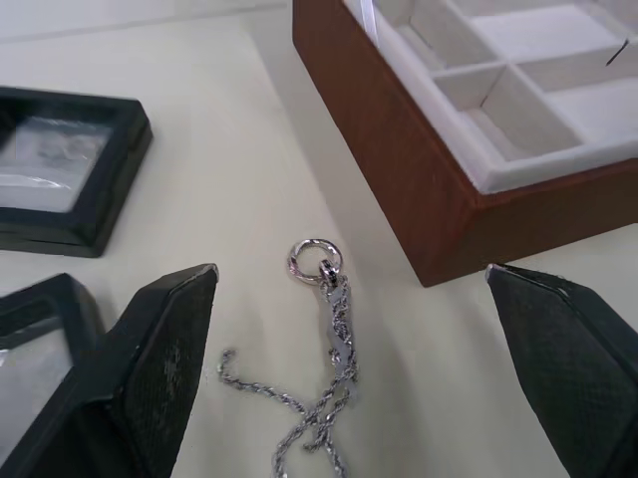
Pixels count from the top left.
* **point (167, 346) distance to camera (centimetres):** 7.0
* **point (144, 390) camera range (centimetres):** 6.1
* **extra depth of point (363, 379) over point (536, 408) (centimetres):** 5.1
* **point (373, 22) depth (from camera) (centimetres):** 14.5
* **point (373, 22) to point (167, 346) dist (centimetres):** 13.4
* **lens-to-point (431, 408) distance (centimetres):** 12.8
